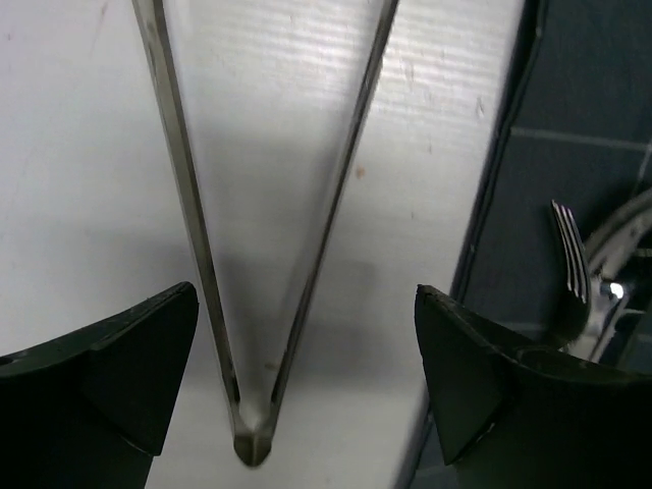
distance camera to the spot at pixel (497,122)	165 millimetres
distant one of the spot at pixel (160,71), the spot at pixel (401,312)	the spot at pixel (401,312)
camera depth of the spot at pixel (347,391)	204 millimetres
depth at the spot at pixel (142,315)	110 millimetres
